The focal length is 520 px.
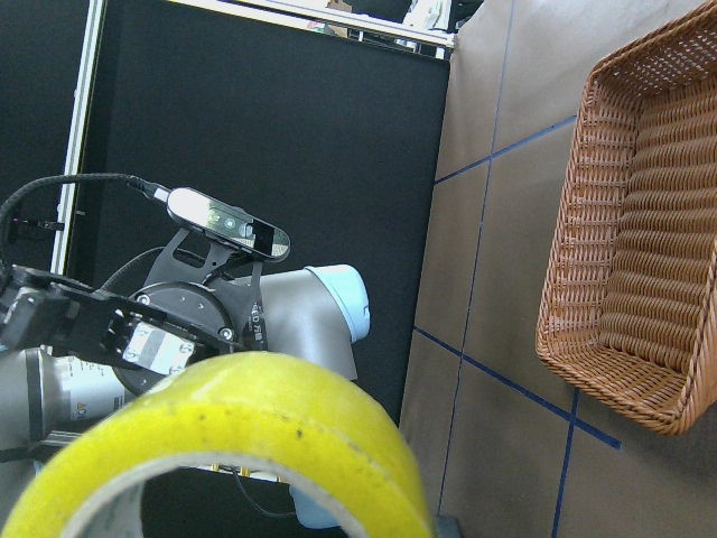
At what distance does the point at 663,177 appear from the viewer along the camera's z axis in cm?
52.0

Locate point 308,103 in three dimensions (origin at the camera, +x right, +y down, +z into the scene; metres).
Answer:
(-0.138, -0.440, 1.394)

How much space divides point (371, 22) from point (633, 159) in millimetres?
999

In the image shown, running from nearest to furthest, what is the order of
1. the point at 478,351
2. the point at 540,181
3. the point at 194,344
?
the point at 194,344
the point at 540,181
the point at 478,351

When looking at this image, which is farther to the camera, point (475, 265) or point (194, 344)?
point (475, 265)

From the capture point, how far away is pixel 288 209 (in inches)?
55.02

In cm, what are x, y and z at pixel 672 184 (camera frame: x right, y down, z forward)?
(30.7, -8.1, 50.7)

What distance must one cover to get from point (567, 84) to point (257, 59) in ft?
2.91

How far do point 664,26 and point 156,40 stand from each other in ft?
4.08

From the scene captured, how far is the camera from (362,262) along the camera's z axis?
142.4cm

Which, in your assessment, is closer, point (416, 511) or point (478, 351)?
point (416, 511)

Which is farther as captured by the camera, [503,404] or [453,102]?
[453,102]

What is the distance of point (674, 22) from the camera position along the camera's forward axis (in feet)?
1.48

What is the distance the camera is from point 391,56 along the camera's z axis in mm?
1418

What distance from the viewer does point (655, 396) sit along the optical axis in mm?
446

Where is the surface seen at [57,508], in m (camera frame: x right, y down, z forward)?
(-0.060, 0.048, 0.103)

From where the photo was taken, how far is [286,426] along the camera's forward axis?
104 mm

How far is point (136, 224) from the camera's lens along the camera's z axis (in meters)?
1.33

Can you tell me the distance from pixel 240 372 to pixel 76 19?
4.919 ft

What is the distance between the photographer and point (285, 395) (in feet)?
0.37

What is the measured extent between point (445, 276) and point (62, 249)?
93.5cm

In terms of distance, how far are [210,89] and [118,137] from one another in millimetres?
266

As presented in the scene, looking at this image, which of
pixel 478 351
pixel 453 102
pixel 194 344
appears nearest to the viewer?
pixel 194 344
